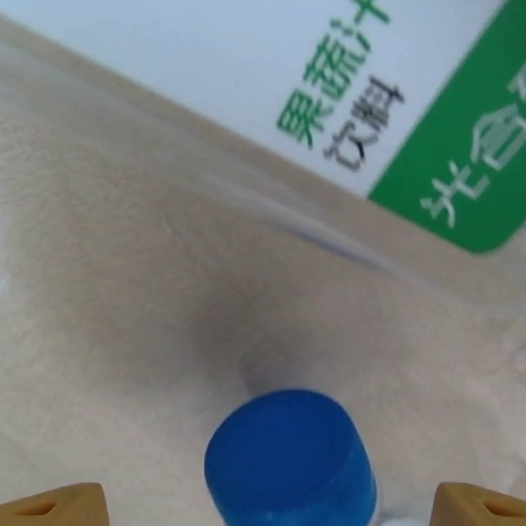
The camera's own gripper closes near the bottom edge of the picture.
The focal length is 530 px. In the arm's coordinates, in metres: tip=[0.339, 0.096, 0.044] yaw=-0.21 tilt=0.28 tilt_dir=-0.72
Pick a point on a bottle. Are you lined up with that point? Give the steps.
Bottle: pixel (294, 450)
Going straight down, the gripper lands at: (269, 507)
Gap right in the image ~ 0.006 m
Gap up in the image ~ 0.007 m
Image right, in the arm's axes = (cos(yaw), sin(yaw)) = (cos(-0.21), sin(-0.21)) = (0.978, -0.208)
Image up, in the arm's axes = (-sin(yaw), cos(yaw)) = (0.208, 0.978)
Move = gap right * image right + gap up * image up = 0.006 * (0.978, -0.208) + 0.007 * (0.208, 0.978) = (0.007, 0.006) m
New position = tip + move = (0.339, 0.096) + (0.007, 0.006) = (0.346, 0.102) m
Distance to move = sqrt(0.007**2 + 0.006**2) = 0.009 m
Lined up (within 0.02 m)? 0.009 < 0.02, so yes
